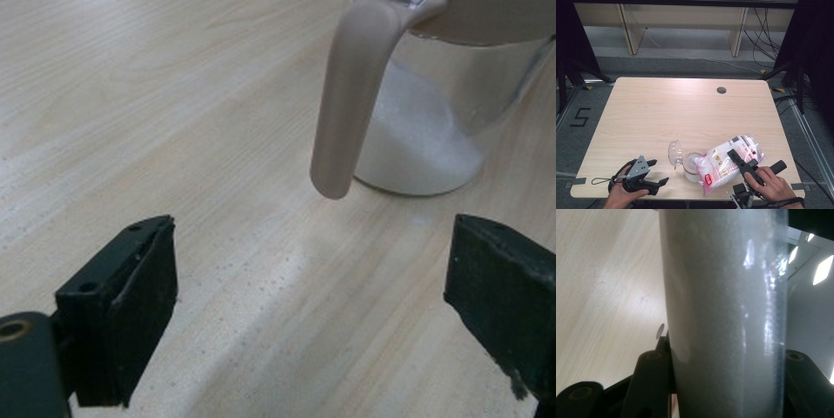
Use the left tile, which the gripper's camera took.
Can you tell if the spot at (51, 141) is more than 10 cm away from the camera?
Yes.
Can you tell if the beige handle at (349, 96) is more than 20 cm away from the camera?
No.
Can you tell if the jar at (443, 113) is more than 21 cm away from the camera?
No.
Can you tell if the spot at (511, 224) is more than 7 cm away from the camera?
Yes.
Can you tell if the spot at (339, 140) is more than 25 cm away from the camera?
No.
